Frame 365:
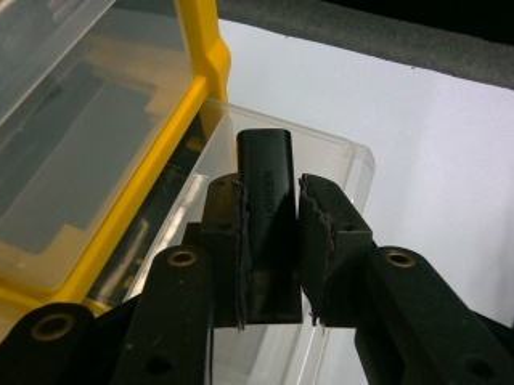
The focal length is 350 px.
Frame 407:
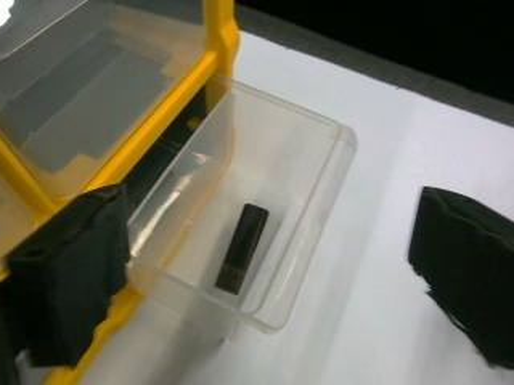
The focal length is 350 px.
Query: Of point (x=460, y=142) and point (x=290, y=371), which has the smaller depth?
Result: point (x=290, y=371)
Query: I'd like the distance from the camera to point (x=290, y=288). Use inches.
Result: 5.9
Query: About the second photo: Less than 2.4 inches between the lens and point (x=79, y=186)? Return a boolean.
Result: false
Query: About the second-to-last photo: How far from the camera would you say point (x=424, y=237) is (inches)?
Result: 10.1
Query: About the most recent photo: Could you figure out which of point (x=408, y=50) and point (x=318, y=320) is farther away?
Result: point (x=408, y=50)
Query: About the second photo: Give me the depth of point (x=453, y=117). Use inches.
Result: 13.9
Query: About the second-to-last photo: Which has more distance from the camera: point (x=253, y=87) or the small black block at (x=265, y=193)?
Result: point (x=253, y=87)
